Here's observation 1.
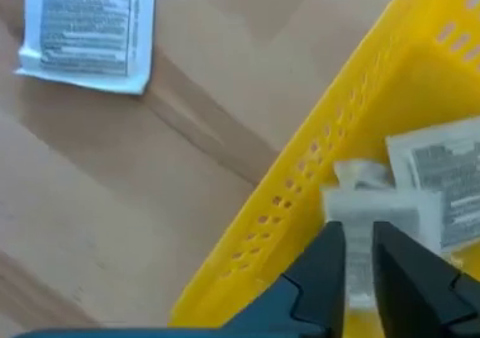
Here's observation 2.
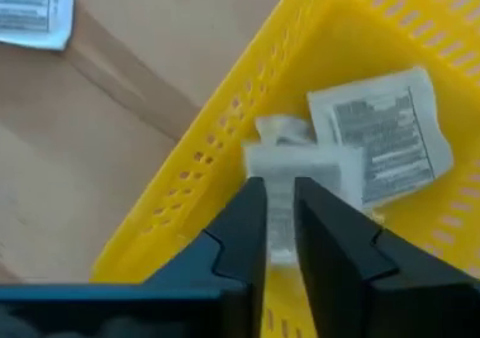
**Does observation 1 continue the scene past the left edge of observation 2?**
yes

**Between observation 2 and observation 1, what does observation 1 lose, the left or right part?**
right

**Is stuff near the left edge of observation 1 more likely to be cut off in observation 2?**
yes

